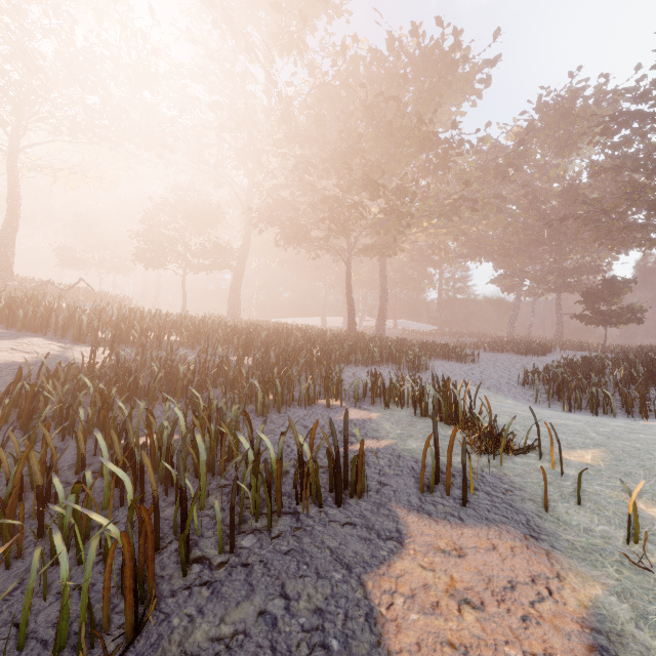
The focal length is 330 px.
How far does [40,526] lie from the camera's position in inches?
151

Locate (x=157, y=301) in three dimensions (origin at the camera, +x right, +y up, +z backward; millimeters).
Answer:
(-28325, 4338, -54438)

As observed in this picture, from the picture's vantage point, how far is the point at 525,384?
17.4 meters

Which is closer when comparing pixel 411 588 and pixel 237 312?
pixel 411 588

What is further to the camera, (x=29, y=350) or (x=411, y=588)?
(x=29, y=350)

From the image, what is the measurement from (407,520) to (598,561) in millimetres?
2015

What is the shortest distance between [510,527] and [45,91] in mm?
28146

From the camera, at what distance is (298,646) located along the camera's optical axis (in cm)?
259

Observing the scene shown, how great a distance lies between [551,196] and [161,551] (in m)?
53.7

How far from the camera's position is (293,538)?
3.91m

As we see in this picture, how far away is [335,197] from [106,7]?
71.8 feet

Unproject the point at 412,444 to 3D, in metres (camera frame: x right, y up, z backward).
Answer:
(1.82, -2.50, -7.06)

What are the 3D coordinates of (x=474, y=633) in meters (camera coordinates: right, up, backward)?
(1.20, -2.51, -2.69)

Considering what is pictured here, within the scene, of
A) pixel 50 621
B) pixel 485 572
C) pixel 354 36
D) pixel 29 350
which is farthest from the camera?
pixel 354 36

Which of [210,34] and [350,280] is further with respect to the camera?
[210,34]

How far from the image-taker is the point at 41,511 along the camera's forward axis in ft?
12.6

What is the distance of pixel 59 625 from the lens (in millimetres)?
2355

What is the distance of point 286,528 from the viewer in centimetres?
411

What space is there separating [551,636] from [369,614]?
1475mm

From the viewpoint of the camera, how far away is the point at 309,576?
331cm

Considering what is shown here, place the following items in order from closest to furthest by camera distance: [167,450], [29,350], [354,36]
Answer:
1. [167,450]
2. [29,350]
3. [354,36]

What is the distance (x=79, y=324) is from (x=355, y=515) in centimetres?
1274

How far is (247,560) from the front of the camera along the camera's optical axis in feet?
11.6
